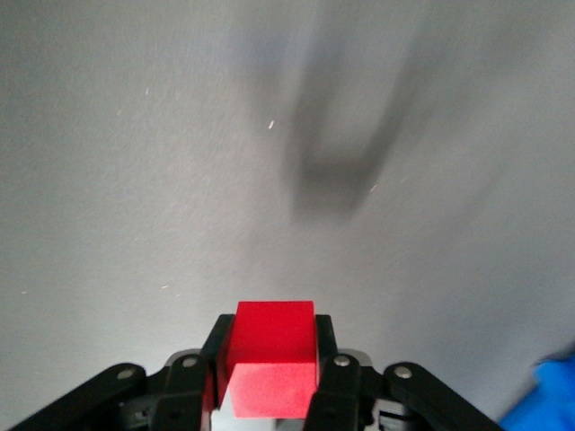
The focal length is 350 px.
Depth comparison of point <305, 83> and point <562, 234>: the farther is point <562, 234>.
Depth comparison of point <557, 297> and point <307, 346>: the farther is point <557, 297>.
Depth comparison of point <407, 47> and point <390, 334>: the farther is point <390, 334>.
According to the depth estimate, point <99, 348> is 28.4 cm from the camera.
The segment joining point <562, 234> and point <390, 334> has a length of 13.9 cm.
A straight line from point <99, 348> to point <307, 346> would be 23.1 cm long.
